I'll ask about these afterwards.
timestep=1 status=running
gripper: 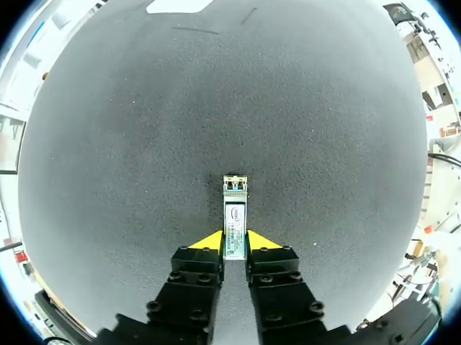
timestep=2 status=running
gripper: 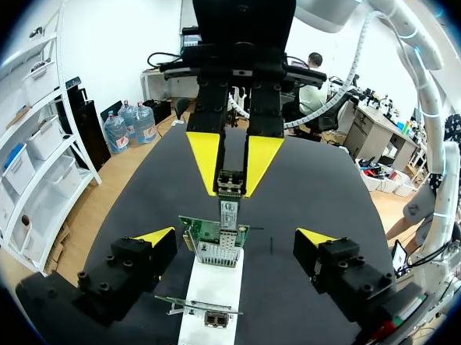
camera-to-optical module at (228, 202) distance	4.7 inches
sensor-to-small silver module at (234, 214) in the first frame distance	3.9 inches
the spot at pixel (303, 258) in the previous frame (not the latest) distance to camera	3.9 inches
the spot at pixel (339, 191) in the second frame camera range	14.8 inches
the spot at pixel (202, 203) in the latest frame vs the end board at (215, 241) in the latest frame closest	The end board at (215, 241) in the latest frame
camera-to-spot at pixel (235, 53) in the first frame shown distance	4.1 inches
